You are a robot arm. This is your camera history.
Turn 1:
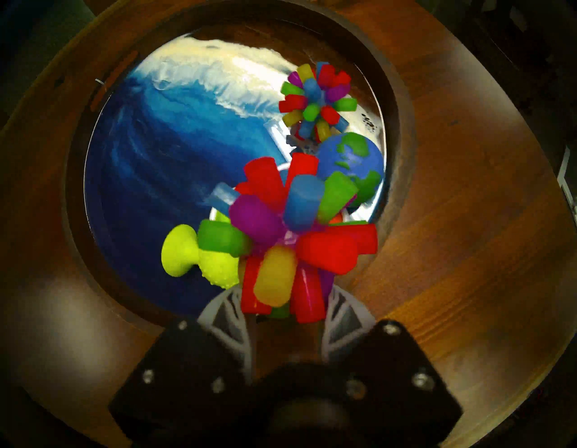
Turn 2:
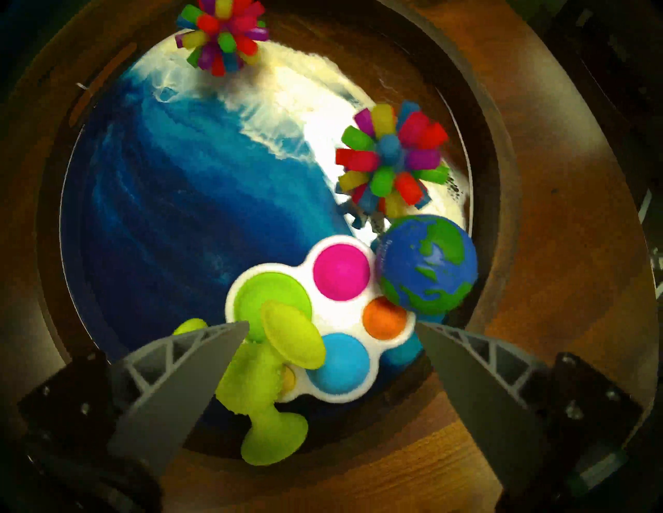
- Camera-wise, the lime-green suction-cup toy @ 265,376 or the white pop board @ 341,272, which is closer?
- The lime-green suction-cup toy
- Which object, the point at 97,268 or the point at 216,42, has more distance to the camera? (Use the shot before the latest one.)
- The point at 216,42
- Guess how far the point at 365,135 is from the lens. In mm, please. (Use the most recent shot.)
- 148 millimetres
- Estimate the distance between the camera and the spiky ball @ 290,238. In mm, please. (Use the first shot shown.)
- 95 millimetres
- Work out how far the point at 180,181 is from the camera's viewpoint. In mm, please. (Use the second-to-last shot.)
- 246 millimetres
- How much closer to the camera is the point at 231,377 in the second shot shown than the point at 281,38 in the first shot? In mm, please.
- 114 millimetres
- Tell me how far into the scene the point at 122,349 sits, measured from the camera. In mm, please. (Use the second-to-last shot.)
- 243 millimetres
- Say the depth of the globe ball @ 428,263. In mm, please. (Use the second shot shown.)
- 133 millimetres
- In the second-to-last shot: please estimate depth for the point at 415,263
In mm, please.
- 224 millimetres
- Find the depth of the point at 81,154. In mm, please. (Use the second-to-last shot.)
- 259 millimetres
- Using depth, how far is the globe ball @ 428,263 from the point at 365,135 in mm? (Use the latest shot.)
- 85 millimetres
